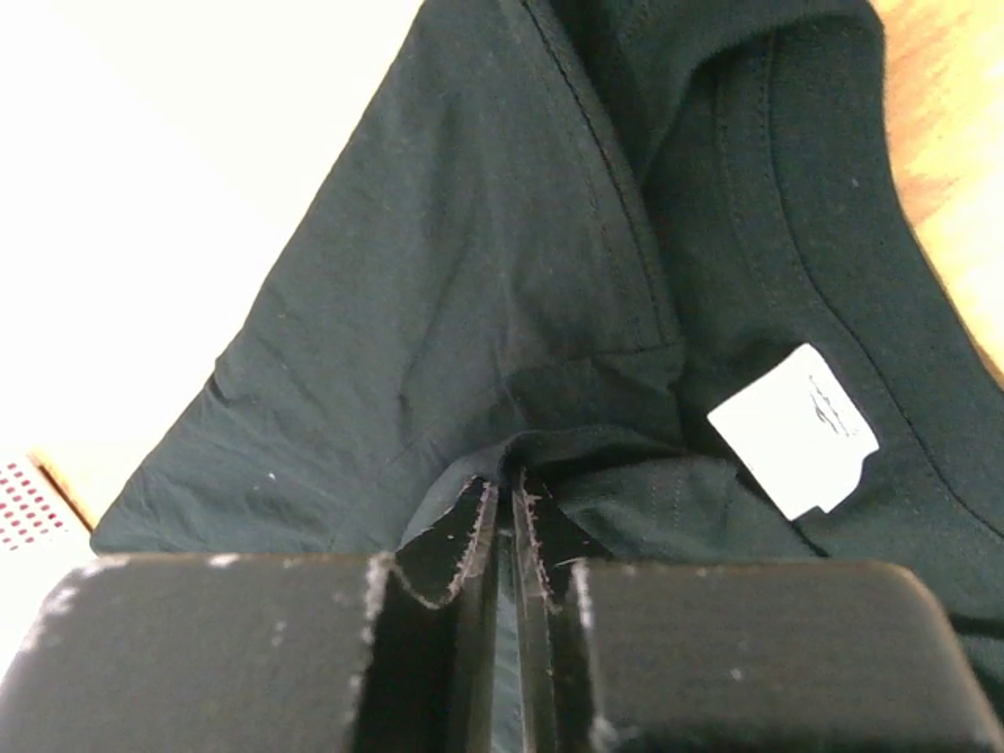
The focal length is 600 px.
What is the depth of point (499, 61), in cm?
13.5
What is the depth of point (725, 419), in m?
0.14
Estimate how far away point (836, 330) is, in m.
0.13
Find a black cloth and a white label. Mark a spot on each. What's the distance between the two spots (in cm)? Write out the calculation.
Black cloth: at (590, 210), depth ~ 14.6 cm
White label: at (813, 461), depth ~ 13.5 cm
Difference across the image ~ 7.8 cm
Depth difference = 14.6 - 13.5 = 1.1 cm
Straight-line distance = sqrt(difference across the image**2 + depth difference**2) = sqrt(7.8**2 + 1.1**2) = 7.9 cm
